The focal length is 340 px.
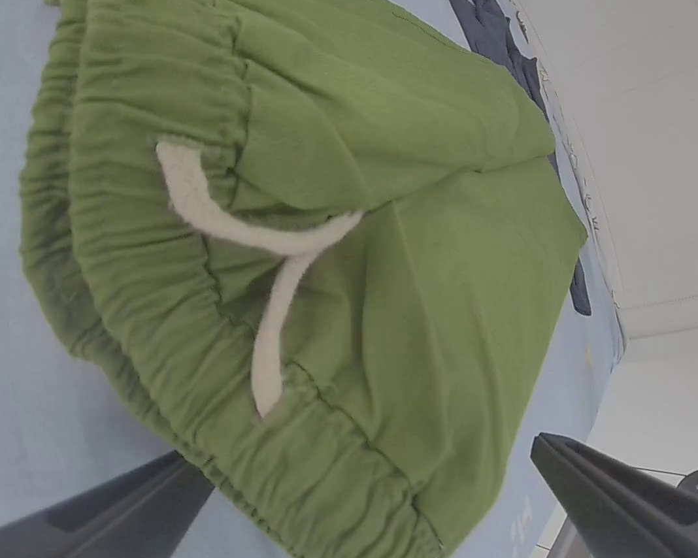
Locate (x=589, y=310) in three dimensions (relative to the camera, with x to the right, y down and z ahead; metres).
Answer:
(0.336, 0.045, 0.405)

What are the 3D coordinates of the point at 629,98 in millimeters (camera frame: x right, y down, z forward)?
(691, -456, 614)

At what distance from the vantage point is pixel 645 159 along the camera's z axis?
1.994 feet

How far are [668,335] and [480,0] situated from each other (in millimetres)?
814

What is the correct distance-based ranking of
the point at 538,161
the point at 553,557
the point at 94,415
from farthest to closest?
the point at 538,161 → the point at 553,557 → the point at 94,415

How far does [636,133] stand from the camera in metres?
0.615

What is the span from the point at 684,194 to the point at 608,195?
189 millimetres

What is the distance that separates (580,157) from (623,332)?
0.459m

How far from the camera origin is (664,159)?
57.4 cm

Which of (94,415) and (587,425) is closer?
(94,415)

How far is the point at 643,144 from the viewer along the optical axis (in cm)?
60.7

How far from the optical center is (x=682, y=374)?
508mm

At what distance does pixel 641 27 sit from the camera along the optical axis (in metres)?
0.550

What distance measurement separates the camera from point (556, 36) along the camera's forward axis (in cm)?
73.2

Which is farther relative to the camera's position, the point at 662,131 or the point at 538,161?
the point at 662,131

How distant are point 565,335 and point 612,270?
1.704 ft

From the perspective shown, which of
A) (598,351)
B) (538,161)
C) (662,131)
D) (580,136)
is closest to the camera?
(538,161)

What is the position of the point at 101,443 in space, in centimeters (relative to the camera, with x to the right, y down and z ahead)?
(-6.6, 4.3, 7.3)

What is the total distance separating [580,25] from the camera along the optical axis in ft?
2.213

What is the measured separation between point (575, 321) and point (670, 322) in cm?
47.5

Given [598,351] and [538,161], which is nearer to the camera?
[538,161]

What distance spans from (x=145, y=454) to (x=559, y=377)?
0.363 meters

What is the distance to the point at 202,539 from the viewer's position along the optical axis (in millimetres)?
81
